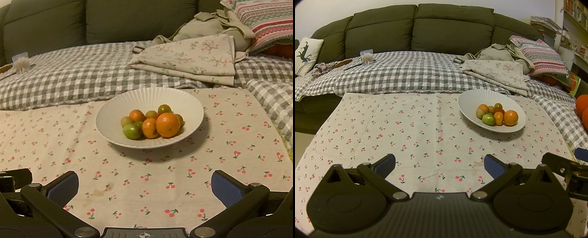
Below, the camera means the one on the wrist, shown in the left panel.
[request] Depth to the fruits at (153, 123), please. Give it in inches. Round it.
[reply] 14 in
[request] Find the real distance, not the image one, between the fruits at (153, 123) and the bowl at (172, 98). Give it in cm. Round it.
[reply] 12 cm
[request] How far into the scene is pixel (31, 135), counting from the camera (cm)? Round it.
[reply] 45 cm
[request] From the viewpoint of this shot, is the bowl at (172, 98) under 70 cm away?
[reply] Yes
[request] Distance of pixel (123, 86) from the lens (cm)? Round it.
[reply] 54 cm
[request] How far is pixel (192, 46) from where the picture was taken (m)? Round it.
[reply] 0.65 m
